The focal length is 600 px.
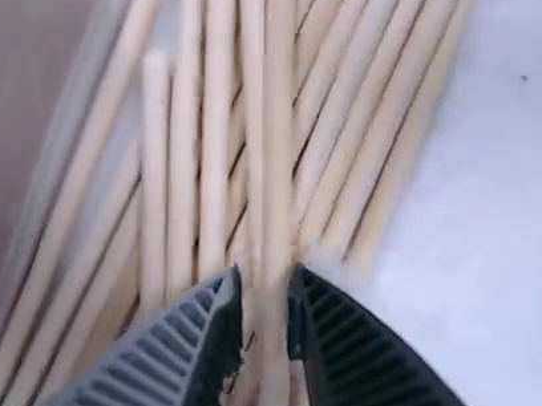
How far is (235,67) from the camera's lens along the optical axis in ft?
0.439

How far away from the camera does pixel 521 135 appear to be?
12.7cm

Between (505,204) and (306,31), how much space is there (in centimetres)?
5.7

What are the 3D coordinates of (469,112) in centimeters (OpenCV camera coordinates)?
(4.3, -2.0, 12.8)

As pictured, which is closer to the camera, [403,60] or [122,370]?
[122,370]

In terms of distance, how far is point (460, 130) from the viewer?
12.9 centimetres

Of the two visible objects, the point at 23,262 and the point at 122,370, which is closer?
the point at 122,370

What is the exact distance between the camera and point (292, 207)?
13.4 cm

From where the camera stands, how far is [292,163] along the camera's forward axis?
0.134 metres

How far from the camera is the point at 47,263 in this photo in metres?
0.148

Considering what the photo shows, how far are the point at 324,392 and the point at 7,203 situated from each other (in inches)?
3.27

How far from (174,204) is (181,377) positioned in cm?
5.0

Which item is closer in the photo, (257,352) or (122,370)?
(122,370)

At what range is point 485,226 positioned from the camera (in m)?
0.131

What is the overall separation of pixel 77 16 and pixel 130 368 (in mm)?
74

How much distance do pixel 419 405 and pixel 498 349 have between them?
0.178ft

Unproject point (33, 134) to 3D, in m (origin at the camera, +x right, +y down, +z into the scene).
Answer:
(-0.052, -0.015, 0.131)

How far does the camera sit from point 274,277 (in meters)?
0.131

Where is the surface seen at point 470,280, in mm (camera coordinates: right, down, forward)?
(44, 17, 134)

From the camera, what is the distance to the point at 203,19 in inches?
5.29
